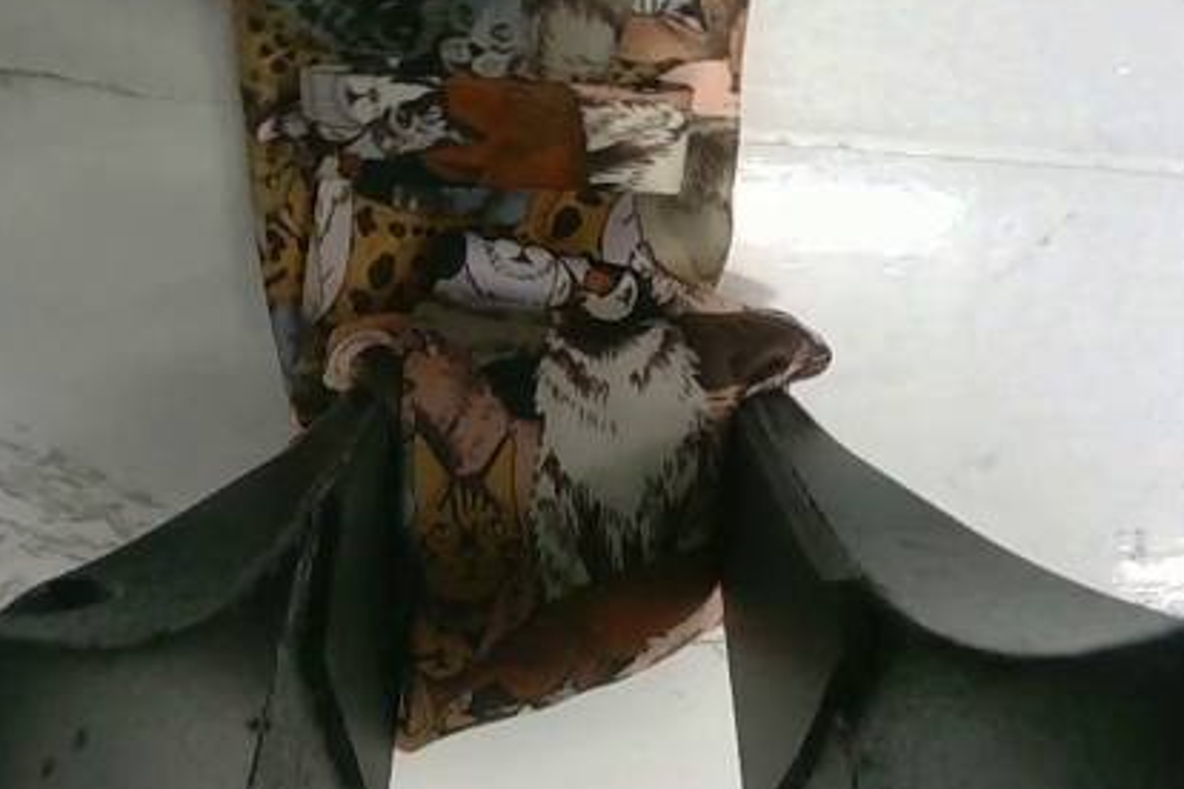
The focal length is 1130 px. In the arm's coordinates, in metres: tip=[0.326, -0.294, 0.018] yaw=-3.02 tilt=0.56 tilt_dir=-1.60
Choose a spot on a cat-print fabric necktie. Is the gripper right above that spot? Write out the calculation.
Cat-print fabric necktie: at (496, 207)
Spot straight below the gripper: (560, 346)
Gap right in the image ≈ -0.008 m
Gap up in the image ≈ 0.025 m
Image right, in the arm's axes = (cos(yaw), sin(yaw)) = (cos(-3.02), sin(-3.02)) = (-0.993, -0.121)
Image up, in the arm's axes = (-sin(yaw), cos(yaw)) = (0.121, -0.993)
Move = gap right × image right + gap up × image up = -0.008 × (-0.993, -0.121) + 0.025 × (0.121, -0.993) = (0.011, -0.024) m
Goal = tip + move = (0.326, -0.294) + (0.011, -0.024) = (0.337, -0.318) m
Length of the move = √(0.011² + (-0.024)²) = 0.026 m
Lined up (within 0.02 m)? 0.026 ≥ 0.02, so no
